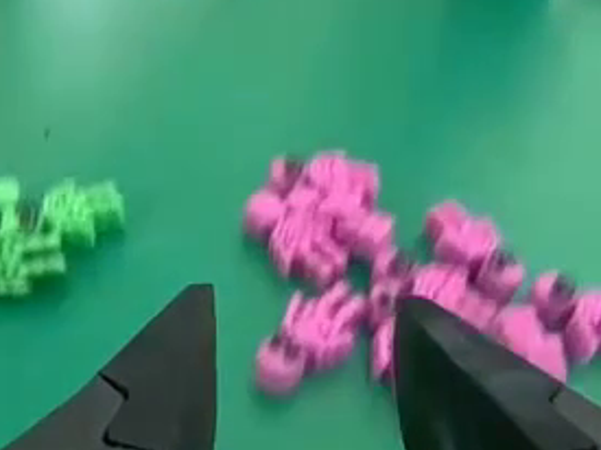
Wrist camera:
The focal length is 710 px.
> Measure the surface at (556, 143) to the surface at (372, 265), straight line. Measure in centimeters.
11.0 centimeters
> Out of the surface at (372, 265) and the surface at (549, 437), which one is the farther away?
the surface at (372, 265)
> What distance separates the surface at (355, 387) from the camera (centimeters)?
18.9 centimeters
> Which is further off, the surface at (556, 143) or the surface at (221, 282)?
the surface at (556, 143)
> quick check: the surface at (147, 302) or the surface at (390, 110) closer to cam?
the surface at (147, 302)
